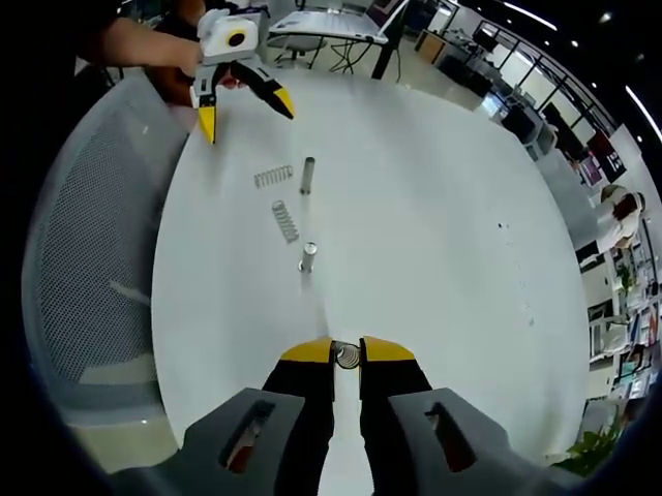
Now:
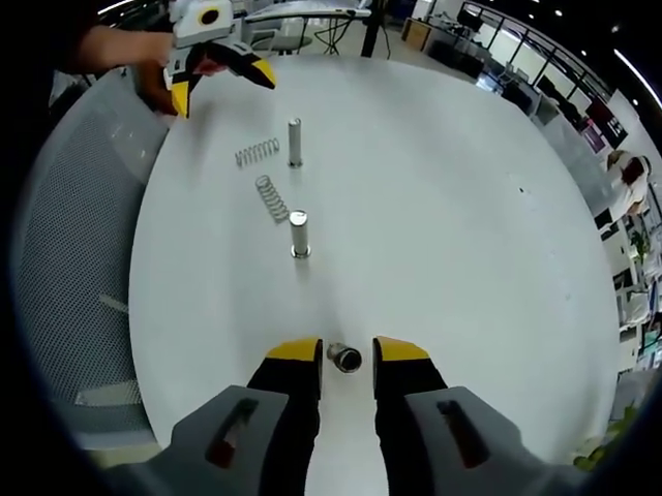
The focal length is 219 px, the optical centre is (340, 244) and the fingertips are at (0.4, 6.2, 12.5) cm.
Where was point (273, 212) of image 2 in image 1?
[285, 233]
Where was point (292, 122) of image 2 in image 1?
[307, 157]
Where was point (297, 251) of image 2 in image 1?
[303, 266]
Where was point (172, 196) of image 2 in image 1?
[194, 205]
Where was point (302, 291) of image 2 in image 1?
[305, 302]
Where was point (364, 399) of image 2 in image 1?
[349, 399]
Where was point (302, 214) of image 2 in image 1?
[313, 245]
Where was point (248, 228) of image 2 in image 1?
[264, 244]
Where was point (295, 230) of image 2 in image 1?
[306, 256]
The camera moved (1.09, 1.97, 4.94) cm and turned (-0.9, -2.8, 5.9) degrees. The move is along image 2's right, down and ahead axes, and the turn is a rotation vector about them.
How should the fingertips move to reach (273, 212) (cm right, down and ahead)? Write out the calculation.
Same point in image 1: (285, 233)
Lens distortion: small
With the camera's turn undone = (285, 233) rotated by (0.9, 2.8, -5.9) degrees = (295, 235)
Parallax in y = 235 - 212 = 23 px
Pixels from centre = 235 - 244 = -9 px
Depth = (focal length * move down - pixels from centre * move ahead) / parallax = (219 * 1.97 - (-9) * 4.94) / 23 = (431.43 - (-44.46)) / 23 = 475.89 / 23 = 20.7 cm
Right of the camera ~ -6.6 cm
Down from the camera ~ -3.1 cm
Offset = (right, down, depth) - fingertips = (-6.6, -3.1, 20.7) - (0.4, 6.2, 12.5) = (-7.0, -9.3, 8.2) cm
Would closing now pinch that exact spot? no
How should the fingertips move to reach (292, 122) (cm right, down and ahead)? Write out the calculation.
Same point in image 1: (307, 157)
Lens distortion: too large to triangulate
Depth ~ 17.7 cm
Right of the camera ~ -4.5 cm
Down from the camera ~ -11.3 cm
Offset = (right, down, depth) - fingertips = (-4.5, -11.3, 17.7) - (0.4, 6.2, 12.5) = (-4.9, -17.5, 5.2) cm
Would closing now pinch that exact spot? no
